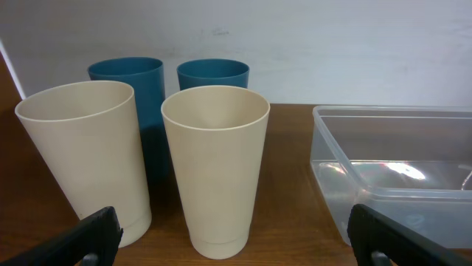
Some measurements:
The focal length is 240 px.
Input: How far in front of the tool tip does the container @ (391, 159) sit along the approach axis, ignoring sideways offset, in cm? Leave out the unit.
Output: 28.3
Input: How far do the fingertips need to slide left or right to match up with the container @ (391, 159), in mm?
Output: 270 to the right
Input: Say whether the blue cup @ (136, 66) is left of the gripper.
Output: Yes
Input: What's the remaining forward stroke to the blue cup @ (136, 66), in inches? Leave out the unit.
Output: 10.7
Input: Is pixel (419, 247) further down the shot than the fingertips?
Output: Yes
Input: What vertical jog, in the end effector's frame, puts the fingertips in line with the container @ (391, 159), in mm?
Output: 152 down
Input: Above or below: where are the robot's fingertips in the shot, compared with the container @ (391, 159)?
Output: Below
